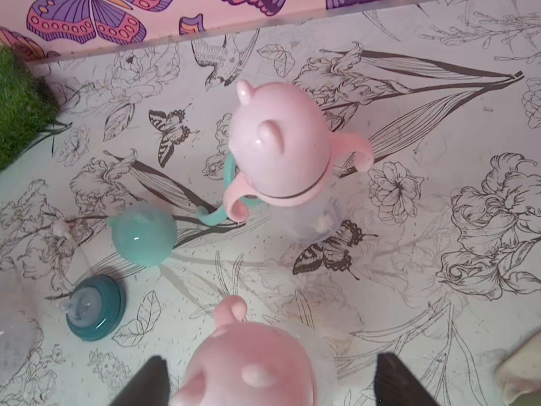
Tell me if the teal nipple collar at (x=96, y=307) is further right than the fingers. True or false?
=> false
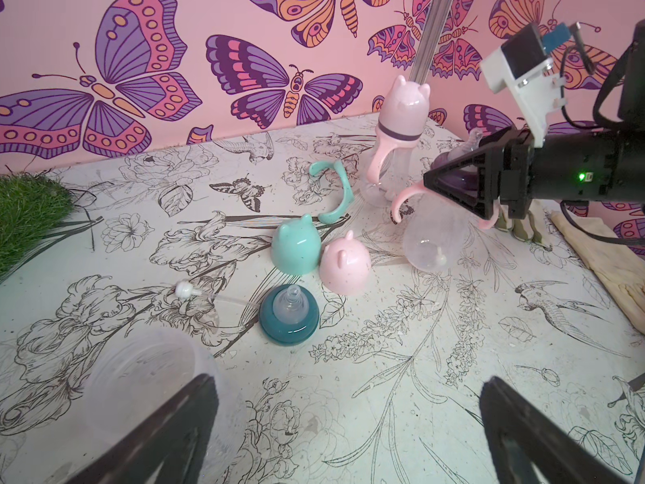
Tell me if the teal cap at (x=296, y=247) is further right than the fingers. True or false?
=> false
